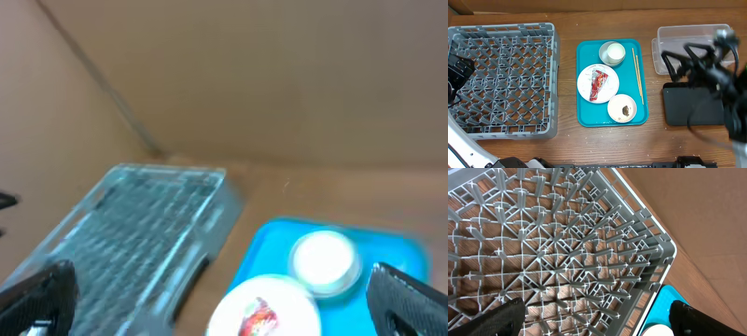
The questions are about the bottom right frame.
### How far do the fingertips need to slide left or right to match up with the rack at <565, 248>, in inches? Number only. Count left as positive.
3.2

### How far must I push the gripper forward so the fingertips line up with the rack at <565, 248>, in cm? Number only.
27.8

